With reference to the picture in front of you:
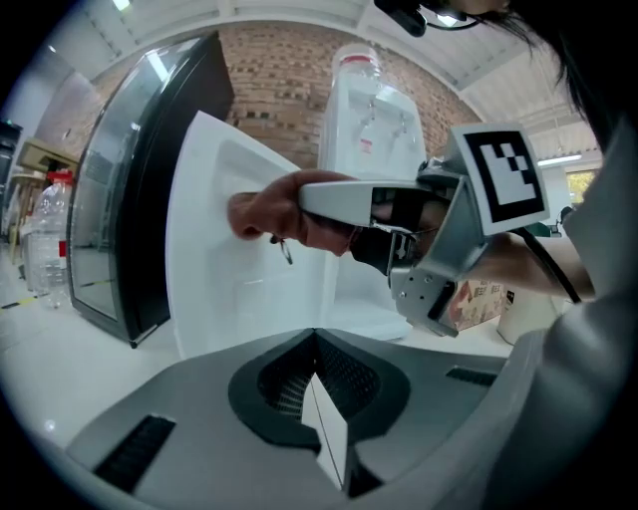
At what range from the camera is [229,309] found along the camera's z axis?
0.179 metres

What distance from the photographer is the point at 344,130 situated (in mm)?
320

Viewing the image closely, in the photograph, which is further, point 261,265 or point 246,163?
point 261,265

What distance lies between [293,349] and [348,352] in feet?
0.103

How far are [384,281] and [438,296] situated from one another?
457mm

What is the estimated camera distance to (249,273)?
20.6 centimetres

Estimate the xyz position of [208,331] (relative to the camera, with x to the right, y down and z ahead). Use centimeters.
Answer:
(-12.9, 9.1, 14.2)

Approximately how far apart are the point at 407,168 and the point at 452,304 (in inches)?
17.33

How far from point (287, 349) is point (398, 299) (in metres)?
0.090

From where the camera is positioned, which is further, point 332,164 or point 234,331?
point 332,164

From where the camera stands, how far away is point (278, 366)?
0.065m

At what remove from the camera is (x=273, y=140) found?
61.6 centimetres

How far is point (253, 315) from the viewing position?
0.217 metres

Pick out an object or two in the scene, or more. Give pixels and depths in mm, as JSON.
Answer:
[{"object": "cloth", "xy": [263, 214], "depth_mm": 137}]

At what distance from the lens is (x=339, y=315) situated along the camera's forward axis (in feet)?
1.368

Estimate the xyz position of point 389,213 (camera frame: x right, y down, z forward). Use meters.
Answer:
(0.050, -0.028, 0.098)

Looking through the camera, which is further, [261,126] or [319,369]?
[261,126]

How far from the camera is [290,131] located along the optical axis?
62.9cm
